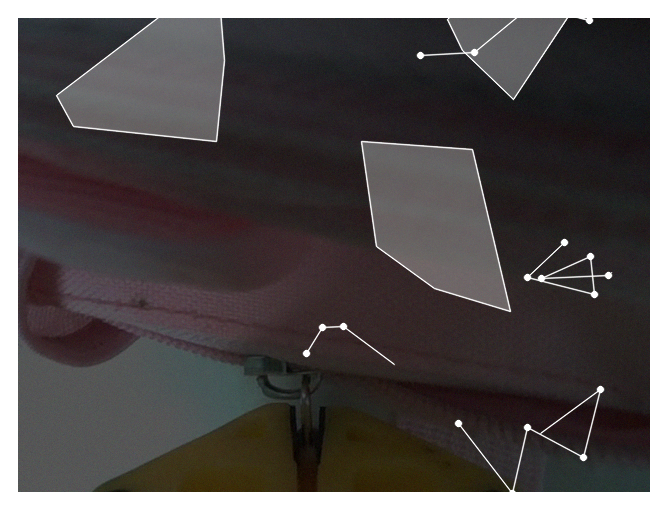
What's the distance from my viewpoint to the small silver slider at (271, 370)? It's roughly 3.3 in from the lens.
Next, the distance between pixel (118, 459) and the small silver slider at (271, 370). About 2.1 in.
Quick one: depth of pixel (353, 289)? The depth is 2.9 in.
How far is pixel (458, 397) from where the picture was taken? Depth: 3.0 in.
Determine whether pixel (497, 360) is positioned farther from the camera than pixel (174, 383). no
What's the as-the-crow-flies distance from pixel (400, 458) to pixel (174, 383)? About 2.2 in, straight-line.
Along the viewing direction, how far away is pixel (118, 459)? 4.4 in, roughly.
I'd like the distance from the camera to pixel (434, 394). Around 3.0 in.
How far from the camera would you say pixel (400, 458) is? Estimated at 2.9 in.
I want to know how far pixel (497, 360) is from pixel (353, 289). Looks like 0.9 in.
